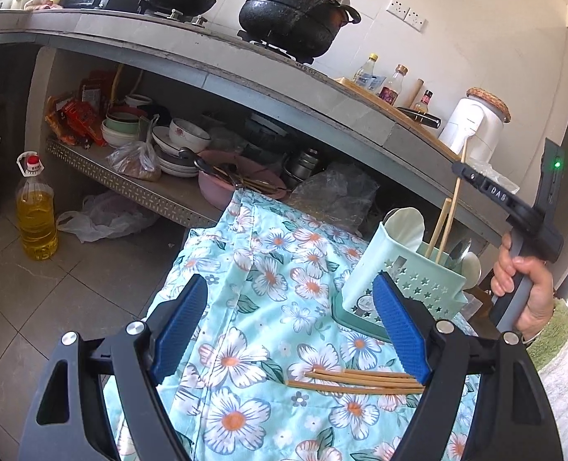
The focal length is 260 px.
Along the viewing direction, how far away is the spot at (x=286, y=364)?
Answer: Its depth is about 24.0 centimetres.
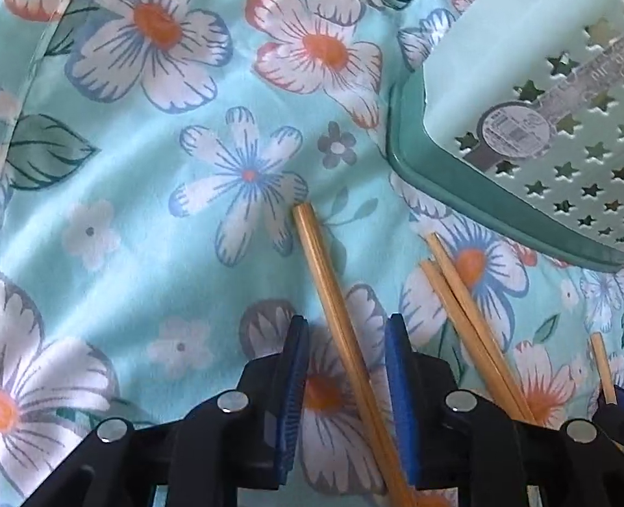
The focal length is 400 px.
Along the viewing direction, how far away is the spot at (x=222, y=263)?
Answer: Its depth is about 10.8 centimetres.
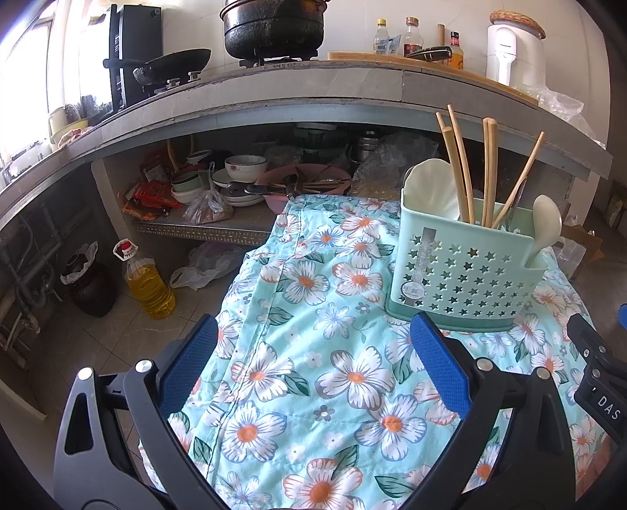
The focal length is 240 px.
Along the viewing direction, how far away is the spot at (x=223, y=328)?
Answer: Its depth is about 26.6 centimetres.
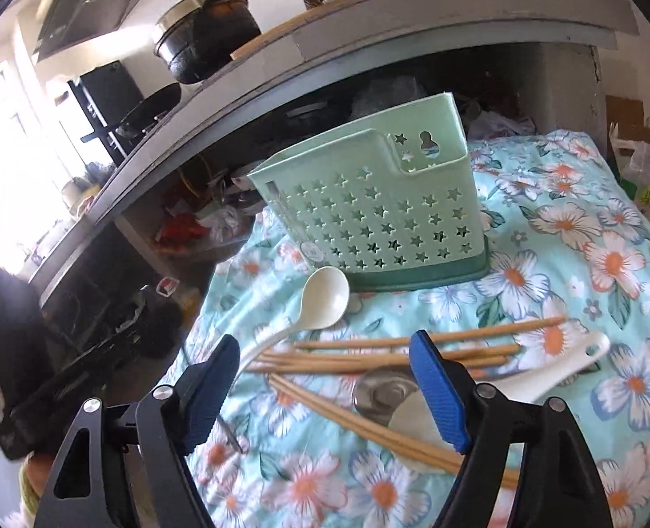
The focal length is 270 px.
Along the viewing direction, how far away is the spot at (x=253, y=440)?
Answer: Its depth is about 19.5 centimetres.
